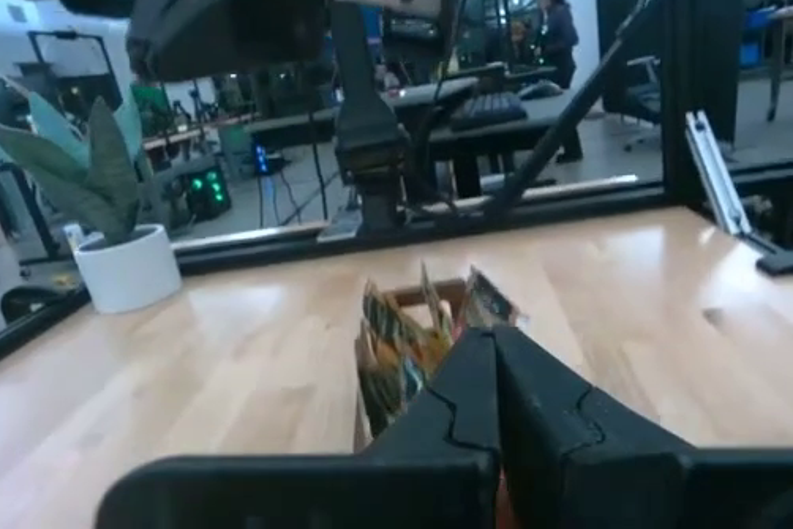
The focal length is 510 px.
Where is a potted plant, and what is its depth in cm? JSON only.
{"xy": [79, 166], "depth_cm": 51.3}
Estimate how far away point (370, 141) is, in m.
0.596
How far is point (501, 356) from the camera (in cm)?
8.8
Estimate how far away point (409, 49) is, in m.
0.229
